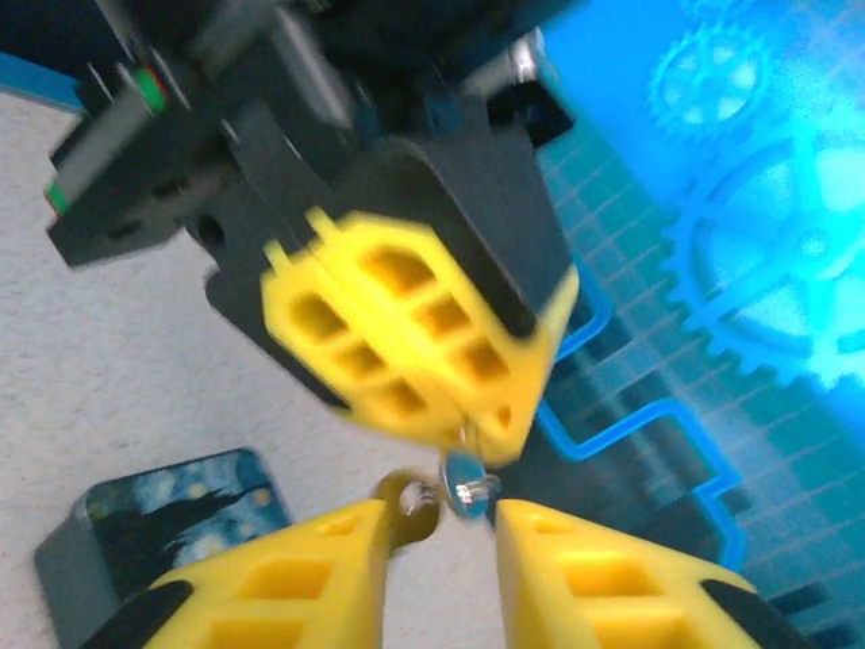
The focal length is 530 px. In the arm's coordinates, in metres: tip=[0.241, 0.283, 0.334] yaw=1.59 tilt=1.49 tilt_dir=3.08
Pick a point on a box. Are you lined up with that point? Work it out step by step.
Box: at (176, 519)
Going straight down, the gripper lands: below the image
Error right in the image ≈ 0.022 m
Error up in the image ≈ 0.144 m
Image right, in the arm's axes = (cos(yaw), sin(yaw)) = (cos(1.59), sin(1.59)) = (-0.019, 1.000)
Image up, in the arm's axes = (-sin(yaw), cos(yaw)) = (-1.000, -0.019)
Move = error right × image right + error up × image up = 0.022 × (-0.019, 1.000) + 0.144 × (-1.000, -0.019) = (-0.144, 0.019) m
New position = tip + move = (0.241, 0.283) + (-0.144, 0.019) = (0.097, 0.302) m
Length of the move = √((-0.144)² + 0.019²) = 0.145 m
Lined up (within 0.02 m)? 0.145 ≥ 0.02, so no
